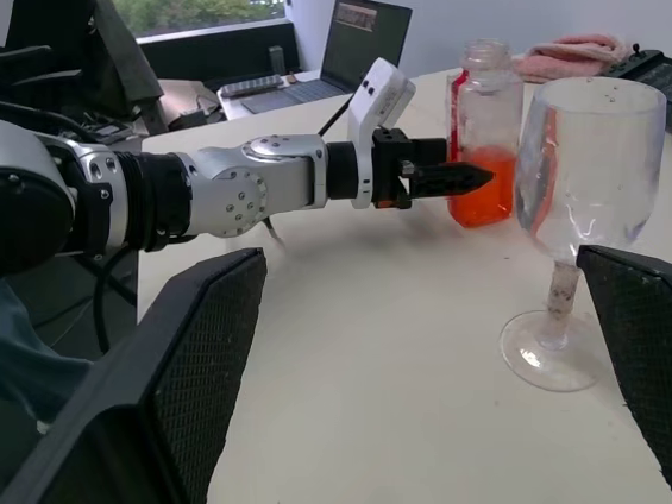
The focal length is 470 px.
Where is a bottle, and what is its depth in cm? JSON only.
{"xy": [484, 96], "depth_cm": 36.0}
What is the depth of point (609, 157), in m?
0.214
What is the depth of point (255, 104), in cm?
101.8
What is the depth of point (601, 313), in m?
0.095
